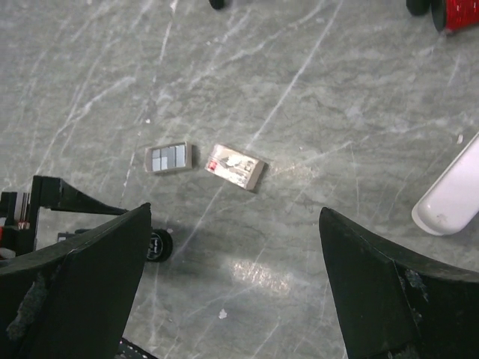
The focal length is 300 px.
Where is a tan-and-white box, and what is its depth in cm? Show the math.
Pixel: (240, 168)
Endpoints: (210, 155), (258, 177)
Apparent size = √((258 − 210)² + (177 − 155)²) = 53 px
True size ≈ 5.6 cm
Depth = focal length × true size / apparent size = 300 × 5.6 / 53 = 31.7 cm
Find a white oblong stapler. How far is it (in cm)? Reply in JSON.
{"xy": [447, 206], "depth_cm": 19.0}
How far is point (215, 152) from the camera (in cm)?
30.7
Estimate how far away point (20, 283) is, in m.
0.064
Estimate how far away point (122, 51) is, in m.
0.414
